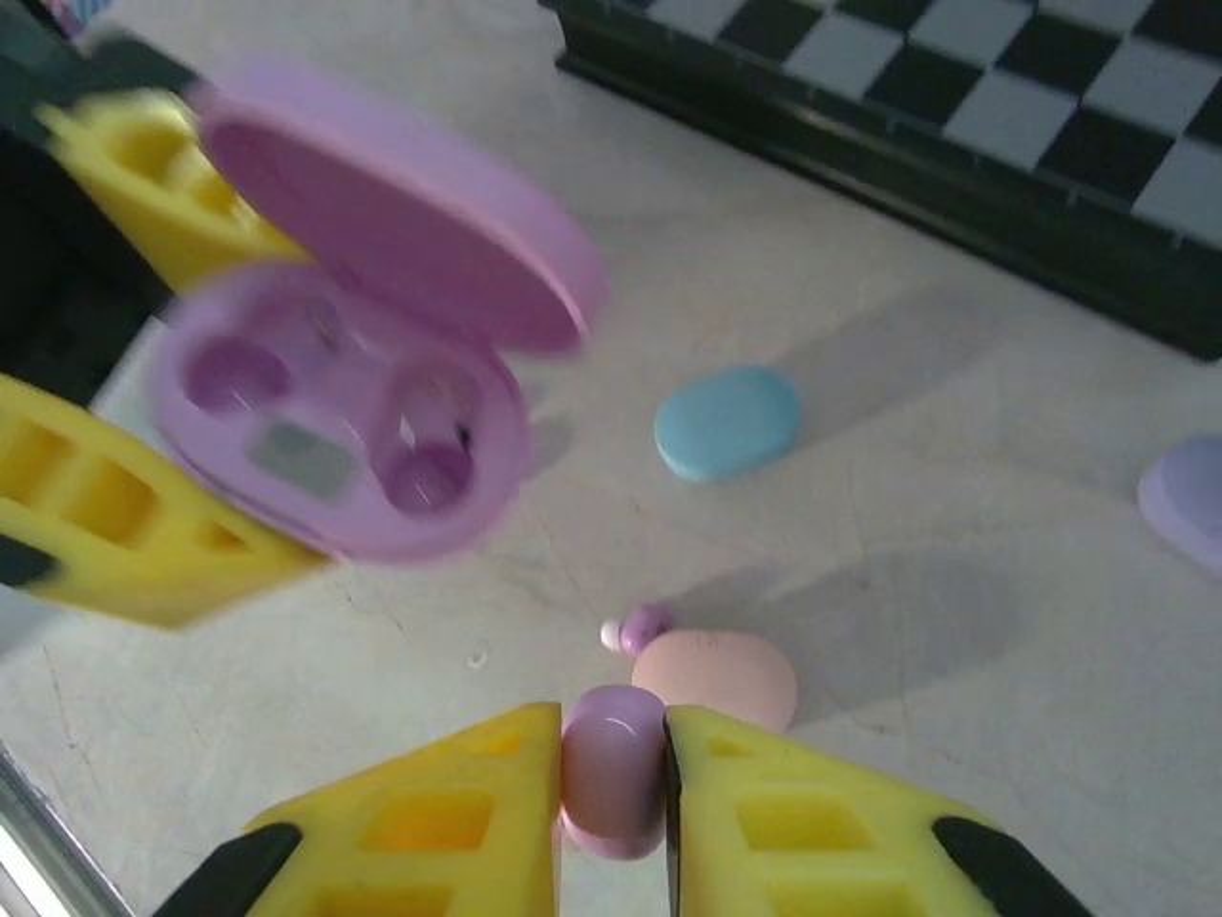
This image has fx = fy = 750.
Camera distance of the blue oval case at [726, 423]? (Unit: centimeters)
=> 30.4 cm
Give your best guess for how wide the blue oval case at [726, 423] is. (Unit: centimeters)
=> 4.2 cm
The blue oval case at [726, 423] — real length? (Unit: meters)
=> 0.061 m
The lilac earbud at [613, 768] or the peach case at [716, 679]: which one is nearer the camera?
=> the lilac earbud
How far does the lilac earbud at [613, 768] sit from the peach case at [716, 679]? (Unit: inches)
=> 7.5 in
